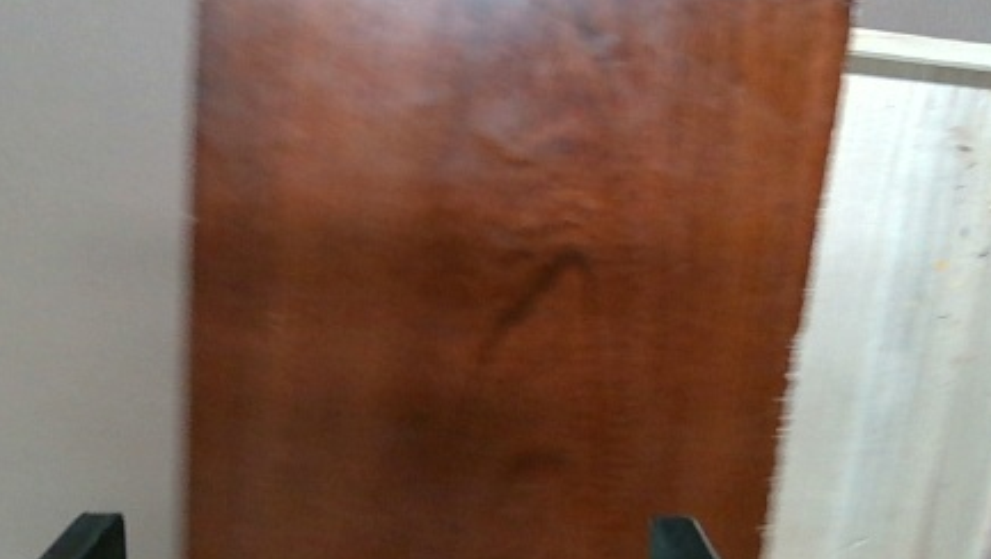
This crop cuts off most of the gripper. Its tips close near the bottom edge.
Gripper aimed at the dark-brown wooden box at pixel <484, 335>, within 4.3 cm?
Yep.

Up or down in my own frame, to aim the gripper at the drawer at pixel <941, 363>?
It's down in the gripper's frame.

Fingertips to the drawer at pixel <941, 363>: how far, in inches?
Close to 16.0 in.

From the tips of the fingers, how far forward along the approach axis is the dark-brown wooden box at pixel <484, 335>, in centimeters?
20.3 cm forward.

